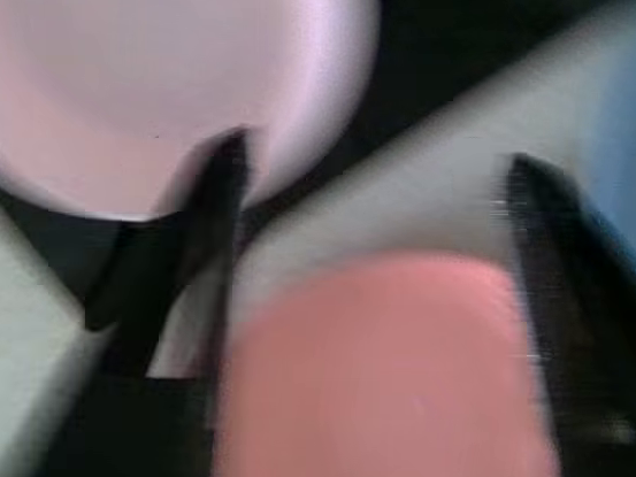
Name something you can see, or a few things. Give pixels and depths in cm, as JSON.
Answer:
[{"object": "salmon-pink plate", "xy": [374, 415], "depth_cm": 34.3}]

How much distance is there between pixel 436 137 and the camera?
11.82 inches

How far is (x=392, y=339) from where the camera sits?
32.8 centimetres

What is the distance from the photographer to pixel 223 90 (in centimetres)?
27.2

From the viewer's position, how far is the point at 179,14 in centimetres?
26.0

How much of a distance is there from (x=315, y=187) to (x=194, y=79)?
0.06 metres

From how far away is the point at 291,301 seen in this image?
30.9cm

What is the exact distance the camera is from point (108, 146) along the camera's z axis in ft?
0.91

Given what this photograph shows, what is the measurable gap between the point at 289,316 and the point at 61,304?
0.322 feet

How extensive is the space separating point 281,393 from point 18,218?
13.1 centimetres

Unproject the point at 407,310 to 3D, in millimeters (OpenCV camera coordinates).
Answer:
(38, 31, 324)

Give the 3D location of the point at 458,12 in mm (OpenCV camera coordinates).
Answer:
(54, -88, 285)

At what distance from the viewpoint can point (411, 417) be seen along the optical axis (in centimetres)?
34.8

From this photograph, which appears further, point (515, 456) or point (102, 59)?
point (515, 456)

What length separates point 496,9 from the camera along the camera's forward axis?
0.946ft

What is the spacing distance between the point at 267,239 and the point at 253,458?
102mm

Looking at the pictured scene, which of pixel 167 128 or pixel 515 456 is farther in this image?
pixel 515 456
